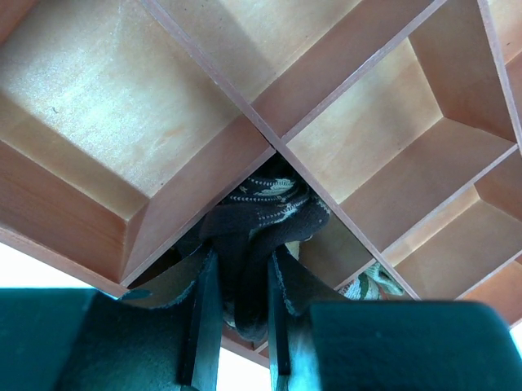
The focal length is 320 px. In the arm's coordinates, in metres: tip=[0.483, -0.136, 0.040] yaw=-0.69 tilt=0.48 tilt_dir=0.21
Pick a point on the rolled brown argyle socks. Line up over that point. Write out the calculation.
Rolled brown argyle socks: at (265, 208)
Going straight down, the gripper lands at: (231, 203)
Offset right in the image ≈ 0.004 m
Offset up in the image ≈ 0.024 m
Image right, in the arm's axes = (cos(yaw), sin(yaw)) = (cos(-0.69), sin(-0.69)) = (0.771, -0.637)
Image up, in the arm's axes = (-sin(yaw), cos(yaw)) = (0.637, 0.771)
Move = offset right × image right + offset up × image up = 0.004 × (0.771, -0.637) + 0.024 × (0.637, 0.771) = (0.018, 0.016) m
Target = tip + move = (0.483, -0.136) + (0.018, 0.016) = (0.501, -0.120) m
Length of the move = √(0.018² + 0.016²) = 0.024 m
Lined up already (within 0.02 m)? 0.024 ≥ 0.02, so no
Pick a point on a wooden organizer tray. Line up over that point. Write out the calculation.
Wooden organizer tray: at (82, 107)
Going straight down, the gripper lands at: (231, 203)
Offset right in the image ≈ -0.061 m
Offset up in the image ≈ 0.057 m
Image right, in the arm's axes = (cos(yaw), sin(yaw)) = (cos(-0.69), sin(-0.69)) = (0.771, -0.637)
Image up, in the arm's axes = (-sin(yaw), cos(yaw)) = (0.637, 0.771)
Move = offset right × image right + offset up × image up = -0.061 × (0.771, -0.637) + 0.057 × (0.637, 0.771) = (-0.011, 0.083) m
Target = tip + move = (0.483, -0.136) + (-0.011, 0.083) = (0.472, -0.053) m
Length of the move = √((-0.011)² + 0.083²) = 0.084 m
Lined up already (within 0.02 m)? 0.084 ≥ 0.02, so no
